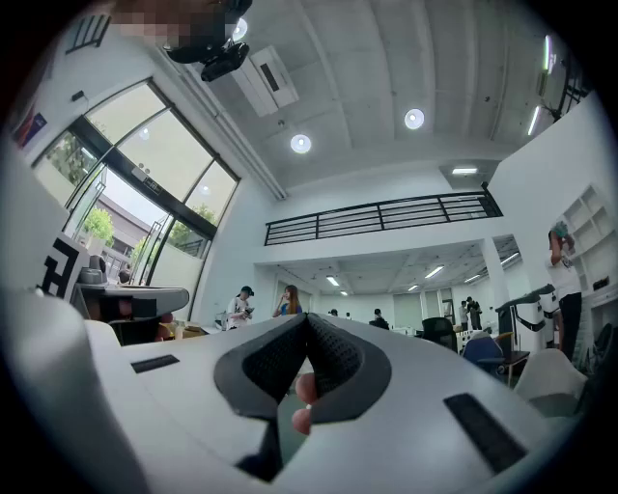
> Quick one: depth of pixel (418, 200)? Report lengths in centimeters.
about 278.0 centimeters
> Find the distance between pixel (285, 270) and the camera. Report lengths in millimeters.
about 4699 millimeters
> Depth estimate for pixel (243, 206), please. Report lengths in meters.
about 3.377 meters
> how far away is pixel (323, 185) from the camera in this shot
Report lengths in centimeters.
about 417.1 centimeters
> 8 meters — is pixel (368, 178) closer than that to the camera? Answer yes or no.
yes
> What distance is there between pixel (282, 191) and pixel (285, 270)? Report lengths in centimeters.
about 254.5 centimeters
